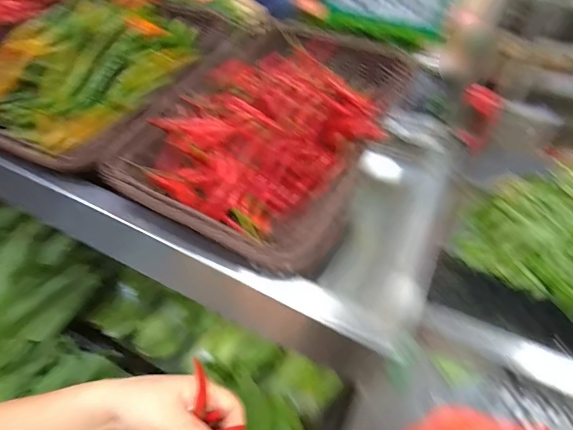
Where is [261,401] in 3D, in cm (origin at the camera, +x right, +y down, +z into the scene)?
(-4.3, 31.7, 60.0)

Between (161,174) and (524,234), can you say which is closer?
(161,174)

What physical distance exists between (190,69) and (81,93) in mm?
136

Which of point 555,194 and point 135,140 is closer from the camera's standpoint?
point 135,140

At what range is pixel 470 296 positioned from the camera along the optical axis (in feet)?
2.813

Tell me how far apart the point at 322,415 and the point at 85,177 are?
0.579 meters

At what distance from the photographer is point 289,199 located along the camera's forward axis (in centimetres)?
39.4

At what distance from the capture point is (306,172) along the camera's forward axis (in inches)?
15.49

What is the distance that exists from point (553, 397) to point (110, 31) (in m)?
0.957

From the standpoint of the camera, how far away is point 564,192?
1.010 m

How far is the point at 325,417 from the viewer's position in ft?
2.185

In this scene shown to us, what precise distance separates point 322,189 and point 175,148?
0.171 meters

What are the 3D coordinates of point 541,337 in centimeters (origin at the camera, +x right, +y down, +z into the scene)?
(59.3, 28.4, 82.3)

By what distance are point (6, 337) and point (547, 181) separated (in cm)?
139.5

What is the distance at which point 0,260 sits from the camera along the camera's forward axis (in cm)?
72.5

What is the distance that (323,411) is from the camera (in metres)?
0.670

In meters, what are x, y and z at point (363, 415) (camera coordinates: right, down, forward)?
(0.162, 0.420, 0.744)

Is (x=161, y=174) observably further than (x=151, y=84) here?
No

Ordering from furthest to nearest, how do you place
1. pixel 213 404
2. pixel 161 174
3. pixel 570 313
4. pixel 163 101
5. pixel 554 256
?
1. pixel 554 256
2. pixel 570 313
3. pixel 163 101
4. pixel 161 174
5. pixel 213 404

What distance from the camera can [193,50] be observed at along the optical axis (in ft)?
1.585

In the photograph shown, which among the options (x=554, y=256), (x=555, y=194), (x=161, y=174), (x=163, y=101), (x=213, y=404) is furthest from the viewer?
(x=555, y=194)

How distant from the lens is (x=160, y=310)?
0.807m

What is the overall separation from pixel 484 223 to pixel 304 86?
2.827 ft
